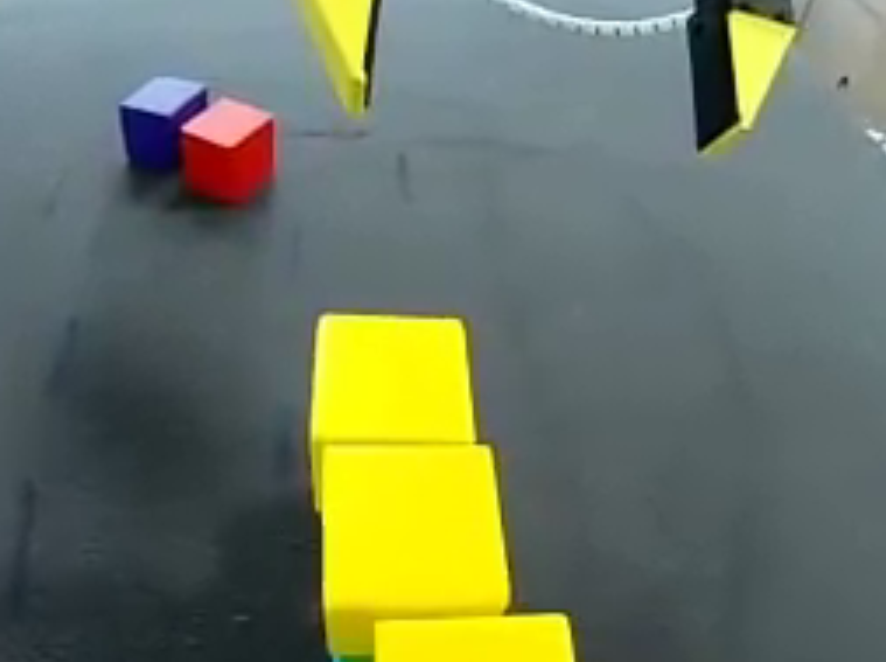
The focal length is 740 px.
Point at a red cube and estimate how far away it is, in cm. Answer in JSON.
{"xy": [222, 141], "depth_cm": 27.5}
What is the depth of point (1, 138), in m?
0.308
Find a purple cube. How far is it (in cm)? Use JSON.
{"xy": [152, 117], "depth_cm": 28.3}
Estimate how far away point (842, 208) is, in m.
0.382
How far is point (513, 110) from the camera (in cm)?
37.5
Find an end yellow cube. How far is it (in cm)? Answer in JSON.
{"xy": [386, 369], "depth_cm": 14.4}
